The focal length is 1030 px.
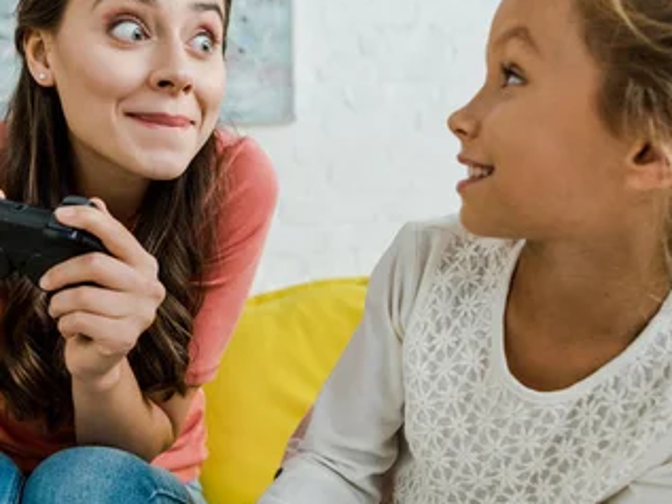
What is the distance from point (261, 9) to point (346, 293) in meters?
0.95

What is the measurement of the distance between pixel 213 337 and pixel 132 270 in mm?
233

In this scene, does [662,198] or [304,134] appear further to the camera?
[304,134]

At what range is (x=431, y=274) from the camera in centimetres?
84

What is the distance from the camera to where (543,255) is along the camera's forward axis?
81cm

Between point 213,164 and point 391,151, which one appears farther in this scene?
point 391,151

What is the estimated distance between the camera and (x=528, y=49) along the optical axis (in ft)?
2.35

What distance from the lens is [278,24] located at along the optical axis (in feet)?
7.32

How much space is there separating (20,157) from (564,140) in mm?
533

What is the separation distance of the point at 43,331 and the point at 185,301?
14cm

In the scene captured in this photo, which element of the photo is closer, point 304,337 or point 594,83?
point 594,83

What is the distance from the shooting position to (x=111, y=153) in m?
0.94

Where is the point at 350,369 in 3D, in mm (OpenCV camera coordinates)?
(12, 96, 841)

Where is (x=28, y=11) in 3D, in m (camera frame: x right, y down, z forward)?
(-0.30, -0.23, 0.98)

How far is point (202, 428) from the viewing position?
1152mm

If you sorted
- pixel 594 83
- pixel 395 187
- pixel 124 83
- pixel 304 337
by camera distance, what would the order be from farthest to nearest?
pixel 395 187 → pixel 304 337 → pixel 124 83 → pixel 594 83

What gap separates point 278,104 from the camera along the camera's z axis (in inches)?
87.4

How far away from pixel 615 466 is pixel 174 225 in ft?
1.53

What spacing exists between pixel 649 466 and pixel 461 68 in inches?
62.0

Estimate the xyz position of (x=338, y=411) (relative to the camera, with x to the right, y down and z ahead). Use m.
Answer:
(0.00, 0.13, 0.83)

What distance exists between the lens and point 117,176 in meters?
1.00

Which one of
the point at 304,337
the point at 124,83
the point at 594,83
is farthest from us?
the point at 304,337

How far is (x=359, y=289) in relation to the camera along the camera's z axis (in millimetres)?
1511
